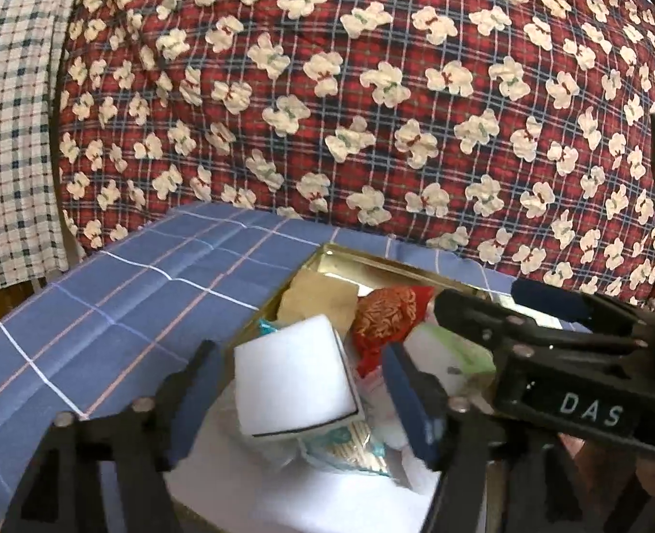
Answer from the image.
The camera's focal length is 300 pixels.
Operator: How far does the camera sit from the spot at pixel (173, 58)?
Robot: It's roughly 15.1 inches from the lens.
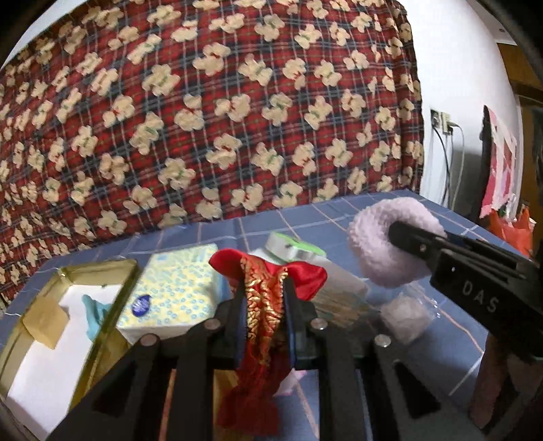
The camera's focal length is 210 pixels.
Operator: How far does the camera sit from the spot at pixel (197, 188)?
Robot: It's roughly 16.9 inches from the lens.
